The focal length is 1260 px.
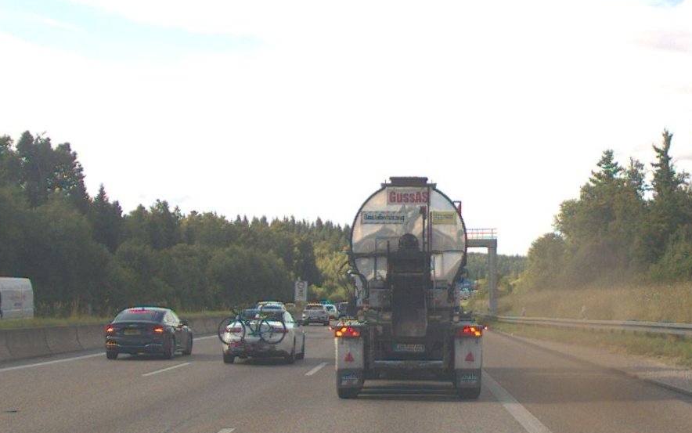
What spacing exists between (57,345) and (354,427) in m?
24.3

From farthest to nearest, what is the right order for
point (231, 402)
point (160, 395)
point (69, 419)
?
point (160, 395), point (231, 402), point (69, 419)

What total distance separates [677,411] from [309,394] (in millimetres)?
6629

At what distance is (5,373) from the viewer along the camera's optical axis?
93.2 ft

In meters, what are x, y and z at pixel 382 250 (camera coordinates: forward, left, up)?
(21.12, -0.61, -0.54)

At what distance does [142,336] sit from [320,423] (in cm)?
1803

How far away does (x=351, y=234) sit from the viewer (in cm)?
2120

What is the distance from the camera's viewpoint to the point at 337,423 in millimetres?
16586

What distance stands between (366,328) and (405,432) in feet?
17.5

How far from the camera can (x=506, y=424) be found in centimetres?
1621

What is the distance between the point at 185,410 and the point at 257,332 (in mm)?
12745

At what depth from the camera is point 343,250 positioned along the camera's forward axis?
20957 mm

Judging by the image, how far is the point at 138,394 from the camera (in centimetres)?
2199

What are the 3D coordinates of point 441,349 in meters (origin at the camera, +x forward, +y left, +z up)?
(20.59, -1.55, -2.08)

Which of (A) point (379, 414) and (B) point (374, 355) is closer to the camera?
(A) point (379, 414)

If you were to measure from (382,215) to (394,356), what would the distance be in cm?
339

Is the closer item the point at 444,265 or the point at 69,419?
the point at 69,419

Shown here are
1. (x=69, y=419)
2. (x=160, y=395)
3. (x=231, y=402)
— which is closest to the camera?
(x=69, y=419)

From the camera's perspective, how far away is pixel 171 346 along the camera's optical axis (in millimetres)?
35003

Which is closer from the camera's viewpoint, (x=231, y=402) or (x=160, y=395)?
(x=231, y=402)

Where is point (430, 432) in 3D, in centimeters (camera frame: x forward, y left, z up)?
(1526, -103, -251)

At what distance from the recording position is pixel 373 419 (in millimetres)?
17022

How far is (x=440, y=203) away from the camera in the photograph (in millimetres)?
21226
